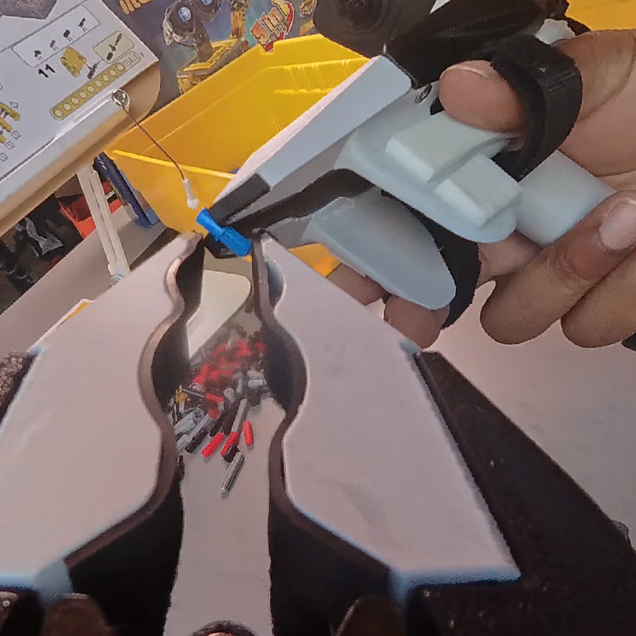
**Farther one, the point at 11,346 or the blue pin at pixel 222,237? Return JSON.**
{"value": "point at 11,346"}

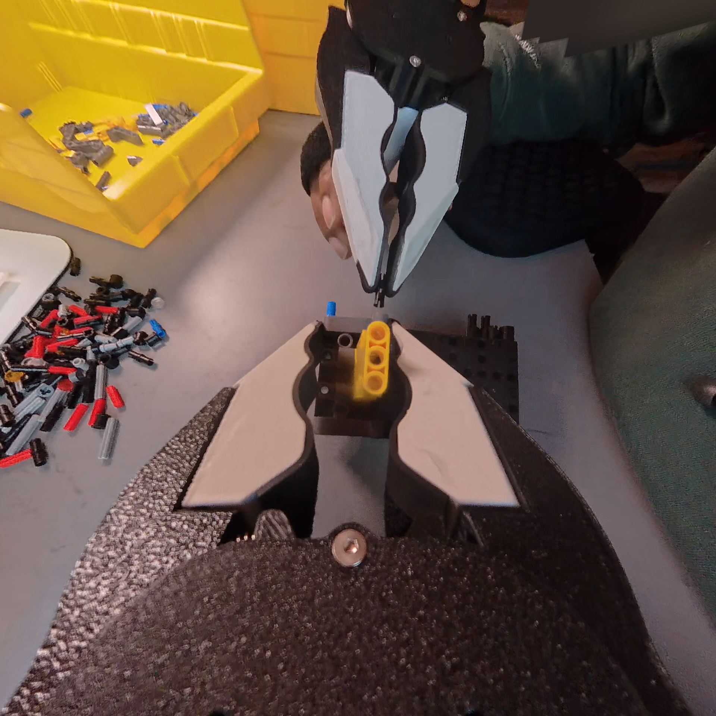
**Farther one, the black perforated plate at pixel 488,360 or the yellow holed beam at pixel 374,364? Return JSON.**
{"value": "black perforated plate"}

